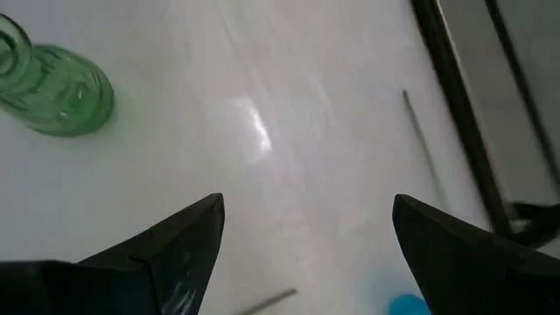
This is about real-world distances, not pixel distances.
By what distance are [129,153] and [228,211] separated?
120 millimetres

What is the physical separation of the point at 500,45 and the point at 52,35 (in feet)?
1.901

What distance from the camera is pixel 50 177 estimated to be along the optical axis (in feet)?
0.901

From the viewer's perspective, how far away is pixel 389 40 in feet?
1.215

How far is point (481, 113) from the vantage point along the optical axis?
1.339 feet

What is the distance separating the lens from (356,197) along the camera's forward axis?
0.349 meters

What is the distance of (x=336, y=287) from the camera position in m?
0.337

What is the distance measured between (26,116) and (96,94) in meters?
0.049

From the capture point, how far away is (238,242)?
314mm

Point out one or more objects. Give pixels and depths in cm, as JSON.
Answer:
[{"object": "green vase", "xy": [52, 87], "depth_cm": 19.9}]

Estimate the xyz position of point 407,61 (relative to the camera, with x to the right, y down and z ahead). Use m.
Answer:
(0.163, -0.131, 0.375)

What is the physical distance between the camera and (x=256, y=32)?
1.081 feet

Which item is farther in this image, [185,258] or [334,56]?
[334,56]

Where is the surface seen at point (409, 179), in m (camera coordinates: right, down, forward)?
(0.163, 0.025, 0.367)

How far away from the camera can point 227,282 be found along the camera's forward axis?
12.16 inches

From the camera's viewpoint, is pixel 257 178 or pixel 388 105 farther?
pixel 388 105

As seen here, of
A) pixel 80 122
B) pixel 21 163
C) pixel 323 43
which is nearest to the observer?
pixel 80 122

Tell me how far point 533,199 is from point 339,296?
1.100 feet
